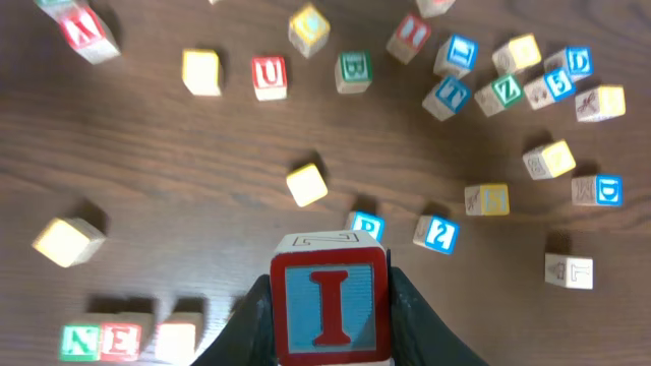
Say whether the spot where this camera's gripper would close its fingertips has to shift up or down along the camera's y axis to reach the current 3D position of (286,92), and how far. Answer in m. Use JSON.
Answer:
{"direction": "up", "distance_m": 0.123}

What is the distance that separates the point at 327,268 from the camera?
8.5 cm

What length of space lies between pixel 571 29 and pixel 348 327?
478 millimetres

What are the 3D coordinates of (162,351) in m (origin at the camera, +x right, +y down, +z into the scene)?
(-0.137, 0.146, 0.280)

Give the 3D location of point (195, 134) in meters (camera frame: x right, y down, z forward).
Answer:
(-0.125, -0.046, 0.327)

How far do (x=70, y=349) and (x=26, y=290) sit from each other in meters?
0.077

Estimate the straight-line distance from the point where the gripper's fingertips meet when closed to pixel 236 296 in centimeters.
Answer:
25.2

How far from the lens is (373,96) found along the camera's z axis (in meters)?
0.353

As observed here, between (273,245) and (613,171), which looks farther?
(613,171)

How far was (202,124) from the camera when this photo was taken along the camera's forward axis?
1.078 ft

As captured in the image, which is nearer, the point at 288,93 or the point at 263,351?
the point at 263,351

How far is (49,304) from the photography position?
29.9cm

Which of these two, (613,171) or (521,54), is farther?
(613,171)

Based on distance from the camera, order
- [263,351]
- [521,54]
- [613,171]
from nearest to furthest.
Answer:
[263,351] < [521,54] < [613,171]

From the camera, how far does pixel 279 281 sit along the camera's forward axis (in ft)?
0.276

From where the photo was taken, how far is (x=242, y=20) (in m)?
0.343

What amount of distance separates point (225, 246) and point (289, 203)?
75 mm

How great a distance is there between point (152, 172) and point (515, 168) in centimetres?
38.4

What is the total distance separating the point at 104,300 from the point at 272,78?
26.0 cm

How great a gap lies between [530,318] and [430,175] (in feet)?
0.625

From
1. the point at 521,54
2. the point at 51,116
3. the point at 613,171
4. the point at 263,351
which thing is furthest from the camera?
the point at 613,171

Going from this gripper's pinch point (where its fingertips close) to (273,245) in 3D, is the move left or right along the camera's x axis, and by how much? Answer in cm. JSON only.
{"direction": "left", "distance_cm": 4.9}

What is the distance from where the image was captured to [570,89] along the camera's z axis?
1.144ft

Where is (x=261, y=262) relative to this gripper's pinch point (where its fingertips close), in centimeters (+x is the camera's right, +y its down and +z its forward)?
(-5.9, 4.5, 23.0)

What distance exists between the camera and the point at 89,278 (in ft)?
1.000

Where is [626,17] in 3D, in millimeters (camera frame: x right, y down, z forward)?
(374, -201, 404)

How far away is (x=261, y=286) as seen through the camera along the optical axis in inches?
3.32
